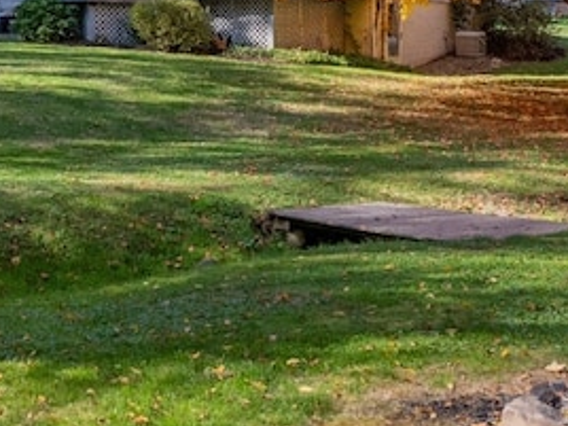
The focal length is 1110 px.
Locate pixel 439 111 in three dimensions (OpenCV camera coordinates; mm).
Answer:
(2859, -1867, 20197)

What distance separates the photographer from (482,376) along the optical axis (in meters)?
5.54

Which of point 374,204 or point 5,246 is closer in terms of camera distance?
point 5,246

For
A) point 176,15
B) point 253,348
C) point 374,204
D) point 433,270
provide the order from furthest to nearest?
1. point 176,15
2. point 374,204
3. point 433,270
4. point 253,348

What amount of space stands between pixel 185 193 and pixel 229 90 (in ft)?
32.8

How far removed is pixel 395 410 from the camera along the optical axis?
5.09 m

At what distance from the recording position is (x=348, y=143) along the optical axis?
16.3 meters

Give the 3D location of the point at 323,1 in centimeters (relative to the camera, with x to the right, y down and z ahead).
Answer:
(114, -615, 3186)

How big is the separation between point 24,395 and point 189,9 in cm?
2389

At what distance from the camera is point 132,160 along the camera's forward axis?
546 inches

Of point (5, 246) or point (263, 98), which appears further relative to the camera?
point (263, 98)

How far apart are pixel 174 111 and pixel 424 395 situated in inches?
539

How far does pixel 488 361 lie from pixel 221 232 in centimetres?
500

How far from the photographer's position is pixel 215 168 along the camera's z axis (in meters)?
13.2

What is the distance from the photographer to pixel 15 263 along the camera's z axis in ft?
30.6

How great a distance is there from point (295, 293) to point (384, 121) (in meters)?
11.5

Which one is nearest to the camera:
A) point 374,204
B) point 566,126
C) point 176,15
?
point 374,204

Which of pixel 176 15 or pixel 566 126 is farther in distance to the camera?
pixel 176 15

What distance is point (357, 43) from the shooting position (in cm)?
3293

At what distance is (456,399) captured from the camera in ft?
17.1

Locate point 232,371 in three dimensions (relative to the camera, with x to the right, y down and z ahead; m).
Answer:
(-0.26, 0.79, 5.61)

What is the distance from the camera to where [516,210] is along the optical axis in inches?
466

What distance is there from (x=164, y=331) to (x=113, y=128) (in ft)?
35.2
